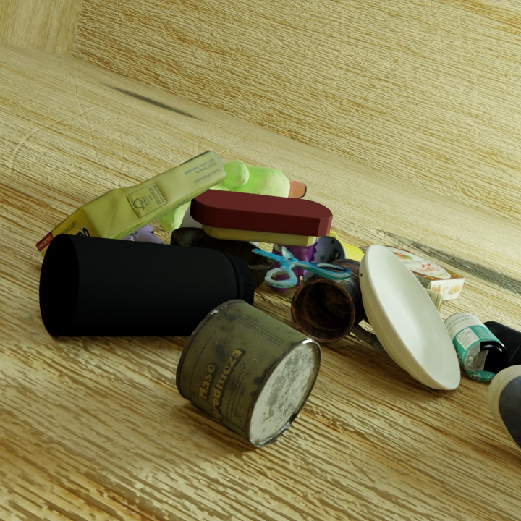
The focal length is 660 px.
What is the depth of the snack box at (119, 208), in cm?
69.3
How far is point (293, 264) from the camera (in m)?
0.736
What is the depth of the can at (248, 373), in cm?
51.3
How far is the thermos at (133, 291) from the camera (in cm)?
61.7
